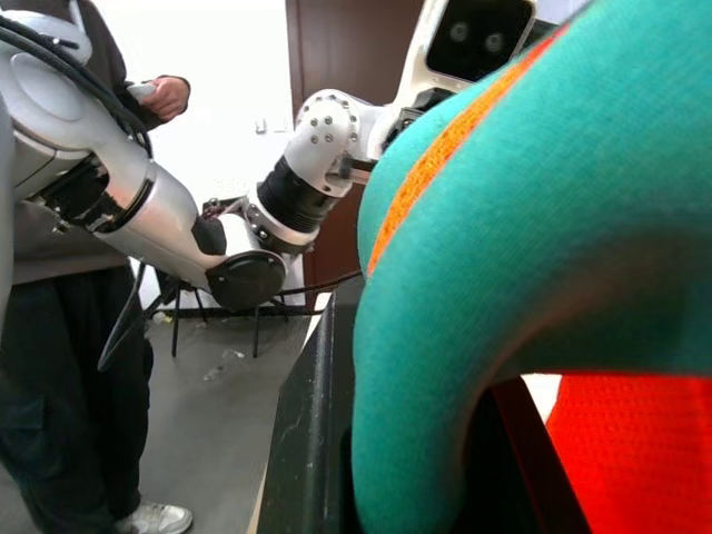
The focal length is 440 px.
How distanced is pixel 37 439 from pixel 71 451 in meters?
0.07

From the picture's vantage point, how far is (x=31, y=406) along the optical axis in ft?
2.70

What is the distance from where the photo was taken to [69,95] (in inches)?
9.89

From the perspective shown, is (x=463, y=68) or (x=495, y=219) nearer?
(x=495, y=219)

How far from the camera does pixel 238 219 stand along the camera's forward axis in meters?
0.37

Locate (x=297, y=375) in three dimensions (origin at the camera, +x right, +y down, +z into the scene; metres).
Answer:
(-0.008, 0.017, 0.069)

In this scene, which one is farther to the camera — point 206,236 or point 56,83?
point 206,236

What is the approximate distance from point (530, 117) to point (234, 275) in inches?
12.96

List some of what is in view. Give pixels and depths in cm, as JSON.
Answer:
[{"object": "teal strap", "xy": [501, 244], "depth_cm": 4.4}, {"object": "person", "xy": [67, 366], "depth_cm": 85.1}]

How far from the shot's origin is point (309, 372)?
65 mm

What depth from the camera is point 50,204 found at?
264 millimetres

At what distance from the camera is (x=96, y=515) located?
35.44 inches

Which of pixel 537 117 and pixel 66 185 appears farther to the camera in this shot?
pixel 66 185

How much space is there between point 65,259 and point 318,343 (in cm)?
94.5

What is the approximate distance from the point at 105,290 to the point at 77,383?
0.19 meters

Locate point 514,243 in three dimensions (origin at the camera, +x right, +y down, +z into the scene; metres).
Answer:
(0.017, -0.002, 0.044)

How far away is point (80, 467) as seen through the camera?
87.3cm

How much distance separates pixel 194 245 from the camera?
331mm
